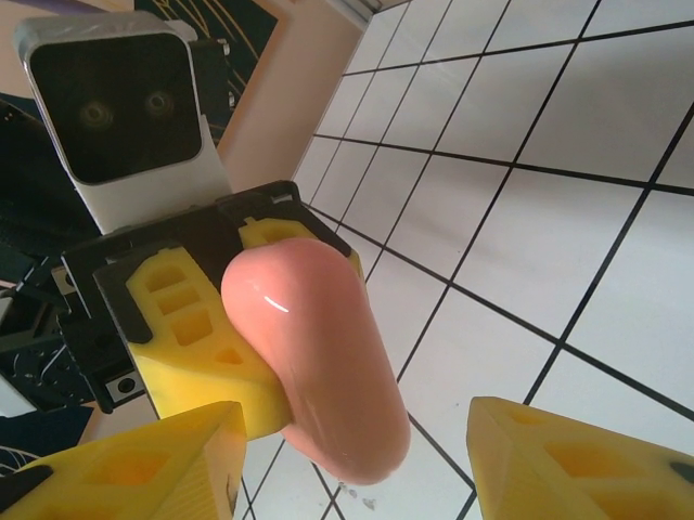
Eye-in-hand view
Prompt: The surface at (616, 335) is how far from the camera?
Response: 22.2 cm

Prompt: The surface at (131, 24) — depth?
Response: 11.7 cm

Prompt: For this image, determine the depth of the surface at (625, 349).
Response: 21.6 cm

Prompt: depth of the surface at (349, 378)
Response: 8.6 cm

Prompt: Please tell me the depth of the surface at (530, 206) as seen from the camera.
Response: 29.3 cm

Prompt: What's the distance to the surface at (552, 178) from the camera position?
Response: 28.7 cm

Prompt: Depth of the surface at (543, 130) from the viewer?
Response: 30.7 cm

